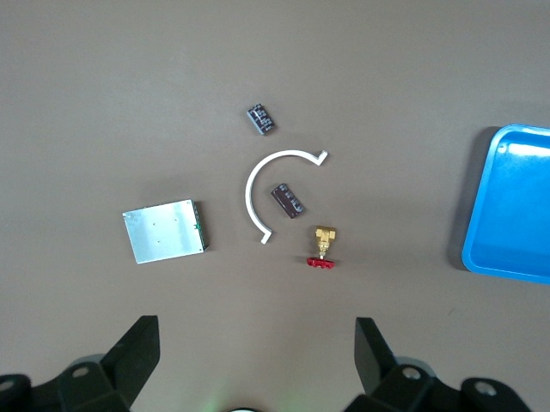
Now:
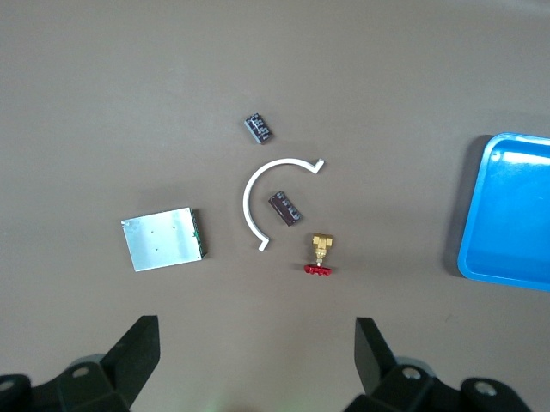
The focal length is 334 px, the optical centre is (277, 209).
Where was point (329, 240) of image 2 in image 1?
[332, 233]
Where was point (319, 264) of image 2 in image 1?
[322, 257]
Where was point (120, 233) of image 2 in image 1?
[122, 225]
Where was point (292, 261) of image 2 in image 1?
[295, 254]
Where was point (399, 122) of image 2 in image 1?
[404, 113]
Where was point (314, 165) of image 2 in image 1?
[317, 156]
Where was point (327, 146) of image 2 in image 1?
[331, 137]
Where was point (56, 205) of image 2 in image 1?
[57, 197]
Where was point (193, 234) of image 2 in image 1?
[195, 227]
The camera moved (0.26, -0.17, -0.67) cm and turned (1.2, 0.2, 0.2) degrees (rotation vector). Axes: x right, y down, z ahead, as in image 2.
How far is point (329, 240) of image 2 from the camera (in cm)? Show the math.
Match in image 1: (332, 233)
Lens distortion: small
Corrected for the turn = (332, 233) rotated by (-1.2, -0.2, -0.2) degrees = (331, 240)
Shift in x = 331 − 329 = 2 px, too small to triangulate
Depth ≈ 60.3 cm
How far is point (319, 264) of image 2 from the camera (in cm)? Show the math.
Match in image 1: (322, 257)
Lens distortion: small
Corrected for the turn = (322, 257) rotated by (-1.2, -0.2, -0.2) degrees = (321, 264)
Shift in x = 321 − 319 = 2 px, too small to triangulate
Depth ≈ 61.1 cm
